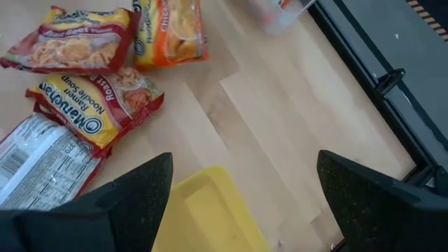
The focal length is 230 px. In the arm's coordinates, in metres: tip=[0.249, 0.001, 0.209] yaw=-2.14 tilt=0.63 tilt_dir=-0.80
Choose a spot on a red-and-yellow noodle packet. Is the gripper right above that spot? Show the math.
Red-and-yellow noodle packet: pixel (170, 45)
Spot straight below the gripper: (203, 176)
Error right in the picture: about -0.053 m
Error up in the picture: about 0.168 m
Picture right, in the arm's axes = (cos(yaw), sin(yaw)) = (cos(-2.14), sin(-2.14)) = (-0.539, -0.842)
Picture up, in the arm's axes = (-sin(yaw), cos(yaw)) = (0.842, -0.539)
Move = error right * picture right + error up * picture up = -0.053 * (-0.539, -0.842) + 0.168 * (0.842, -0.539) = (0.170, -0.046) m
Target = tip + move = (0.249, 0.001) + (0.170, -0.046) = (0.419, -0.045) m
Length of the move = sqrt(0.170^2 + (-0.046)^2) = 0.176 m
Lined up (within 0.02 m)? 0.176 >= 0.02, so no
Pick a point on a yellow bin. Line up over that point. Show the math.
Yellow bin: pixel (207, 225)
Spot straight below the gripper: (203, 176)
Error right in the picture: about 0.008 m
Error up in the picture: about -0.066 m
Picture right, in the arm's axes = (cos(yaw), sin(yaw)) = (cos(-2.14), sin(-2.14)) = (-0.539, -0.842)
Picture up, in the arm's axes = (-sin(yaw), cos(yaw)) = (0.842, -0.539)
Move = error right * picture right + error up * picture up = 0.008 * (-0.539, -0.842) + (-0.066) * (0.842, -0.539) = (-0.060, 0.029) m
Target = tip + move = (0.249, 0.001) + (-0.060, 0.029) = (0.189, 0.030) m
Length of the move = sqrt((-0.060)^2 + 0.029^2) = 0.067 m
Lined up before moving (within 0.02 m)? 0.067 >= 0.02, so no
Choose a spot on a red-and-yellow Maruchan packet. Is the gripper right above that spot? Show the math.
Red-and-yellow Maruchan packet: pixel (101, 104)
Spot straight below the gripper: (203, 176)
Error right in the picture: about -0.132 m
Error up in the picture: about 0.084 m
Picture right, in the arm's axes = (cos(yaw), sin(yaw)) = (cos(-2.14), sin(-2.14)) = (-0.539, -0.842)
Picture up, in the arm's axes = (-sin(yaw), cos(yaw)) = (0.842, -0.539)
Move = error right * picture right + error up * picture up = -0.132 * (-0.539, -0.842) + 0.084 * (0.842, -0.539) = (0.142, 0.066) m
Target = tip + move = (0.249, 0.001) + (0.142, 0.066) = (0.391, 0.067) m
Length of the move = sqrt(0.142^2 + 0.066^2) = 0.157 m
Lined up (within 0.02 m)? 0.157 >= 0.02, so no
